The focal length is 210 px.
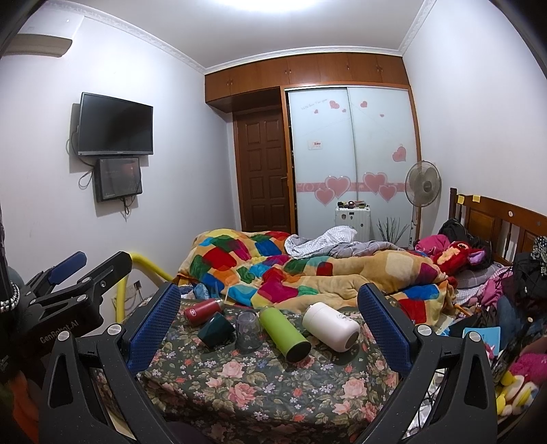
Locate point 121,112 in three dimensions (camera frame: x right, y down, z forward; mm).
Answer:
(-1080, -847, 1131)

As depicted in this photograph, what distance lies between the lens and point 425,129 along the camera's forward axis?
160.0 centimetres

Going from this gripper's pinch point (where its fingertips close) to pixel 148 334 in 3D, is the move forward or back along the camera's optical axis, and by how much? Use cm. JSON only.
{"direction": "back", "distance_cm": 5.2}

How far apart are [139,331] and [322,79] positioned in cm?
265.6

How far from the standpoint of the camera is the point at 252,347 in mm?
478

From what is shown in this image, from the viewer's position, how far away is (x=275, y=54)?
77.64 inches

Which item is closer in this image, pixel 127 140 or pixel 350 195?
pixel 127 140

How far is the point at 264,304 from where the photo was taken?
798mm

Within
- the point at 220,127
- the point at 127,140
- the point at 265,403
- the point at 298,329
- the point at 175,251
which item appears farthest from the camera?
the point at 220,127

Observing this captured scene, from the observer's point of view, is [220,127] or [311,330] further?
[220,127]

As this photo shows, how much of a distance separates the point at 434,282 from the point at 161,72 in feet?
8.751

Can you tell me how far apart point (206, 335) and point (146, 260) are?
1299 millimetres

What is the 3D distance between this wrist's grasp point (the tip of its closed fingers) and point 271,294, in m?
0.755

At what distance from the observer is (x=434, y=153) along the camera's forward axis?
5.030ft

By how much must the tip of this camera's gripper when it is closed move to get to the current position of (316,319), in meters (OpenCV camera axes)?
(0.118, 0.189, 0.335)

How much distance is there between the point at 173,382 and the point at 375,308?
0.499 metres

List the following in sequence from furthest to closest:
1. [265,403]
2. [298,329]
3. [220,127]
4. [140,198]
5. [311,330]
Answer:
[220,127] > [140,198] > [298,329] > [311,330] > [265,403]

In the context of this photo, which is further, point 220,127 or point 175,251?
point 220,127

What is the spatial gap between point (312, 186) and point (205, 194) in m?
1.294

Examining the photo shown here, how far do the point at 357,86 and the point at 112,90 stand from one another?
96.00 inches

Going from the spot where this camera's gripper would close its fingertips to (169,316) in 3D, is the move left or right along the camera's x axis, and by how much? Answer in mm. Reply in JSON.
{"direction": "left", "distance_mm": 53}

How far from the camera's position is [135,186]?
4.501 feet

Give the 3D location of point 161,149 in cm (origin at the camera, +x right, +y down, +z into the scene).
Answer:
(-99.1, -71.6, 171.9)

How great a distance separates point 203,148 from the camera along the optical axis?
2.443 meters

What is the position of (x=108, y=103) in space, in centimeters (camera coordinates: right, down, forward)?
(-111.7, -86.1, 98.3)

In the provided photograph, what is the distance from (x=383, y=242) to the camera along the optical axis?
3.198 feet

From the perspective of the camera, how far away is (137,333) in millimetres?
70
